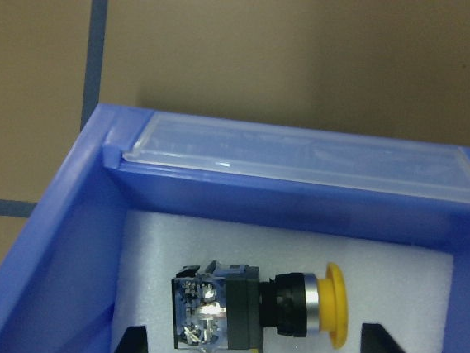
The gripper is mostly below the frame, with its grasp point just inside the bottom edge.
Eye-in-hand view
Could you tell me how far to the left or right the white foam at pixel x=398, y=284 is from the fingers? (in centimetres) Roughly is fine. Number only. Positive means right.
+8
Along the gripper's forward direction, how far do the fingertips have left to the white foam at pixel x=398, y=284? (in centimetres) Roughly is fine. Number only.
4
